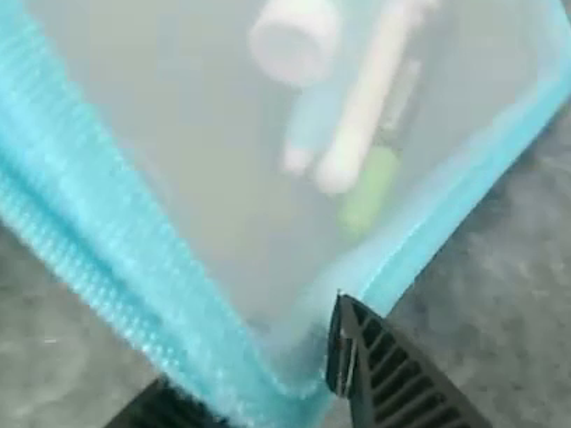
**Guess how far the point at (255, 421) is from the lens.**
10.7 cm.

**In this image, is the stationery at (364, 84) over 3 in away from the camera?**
Yes.

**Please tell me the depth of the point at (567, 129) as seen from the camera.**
21.8 cm.

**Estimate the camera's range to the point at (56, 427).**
17.9 cm.

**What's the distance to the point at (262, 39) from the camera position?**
14.1 cm.

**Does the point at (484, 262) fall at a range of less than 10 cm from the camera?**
No.

